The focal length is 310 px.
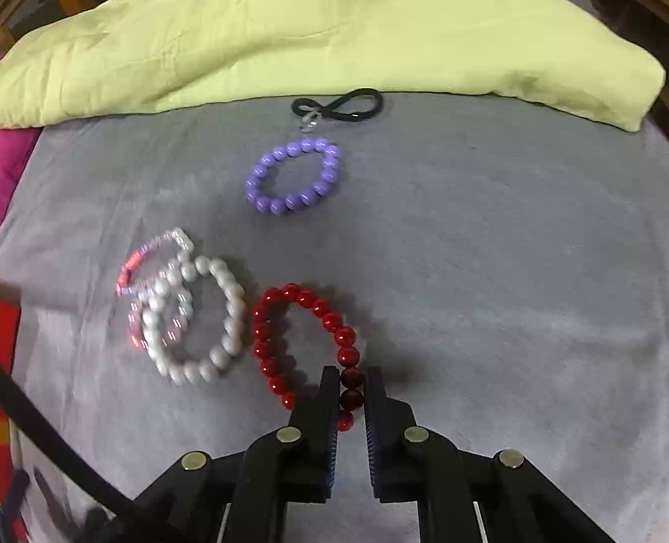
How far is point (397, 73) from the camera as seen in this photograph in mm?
207

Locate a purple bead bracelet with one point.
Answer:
(292, 174)

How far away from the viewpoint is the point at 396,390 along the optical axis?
13.4cm

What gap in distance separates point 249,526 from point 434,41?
0.969 feet

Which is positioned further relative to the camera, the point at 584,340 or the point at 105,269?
the point at 105,269

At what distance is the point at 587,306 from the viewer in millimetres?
139

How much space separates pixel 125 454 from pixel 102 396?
0.132ft

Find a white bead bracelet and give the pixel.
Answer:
(202, 321)

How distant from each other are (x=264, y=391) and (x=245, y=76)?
24.6 cm

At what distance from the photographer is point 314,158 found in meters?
0.19

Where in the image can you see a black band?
[342, 107]

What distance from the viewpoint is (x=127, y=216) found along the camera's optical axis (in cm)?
19.7

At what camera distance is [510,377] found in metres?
0.13

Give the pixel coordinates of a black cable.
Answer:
[26,413]

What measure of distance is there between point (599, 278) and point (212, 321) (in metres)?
0.24

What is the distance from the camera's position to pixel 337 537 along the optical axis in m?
0.11

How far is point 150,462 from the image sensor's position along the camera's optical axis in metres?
0.13

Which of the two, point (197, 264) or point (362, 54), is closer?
point (197, 264)

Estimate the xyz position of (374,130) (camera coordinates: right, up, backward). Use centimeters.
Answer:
(2.7, 9.9, -19.9)

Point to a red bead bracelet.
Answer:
(292, 336)

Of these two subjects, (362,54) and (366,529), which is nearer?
(366,529)

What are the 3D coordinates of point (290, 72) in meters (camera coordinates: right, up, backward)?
(-0.038, 0.167, -0.217)
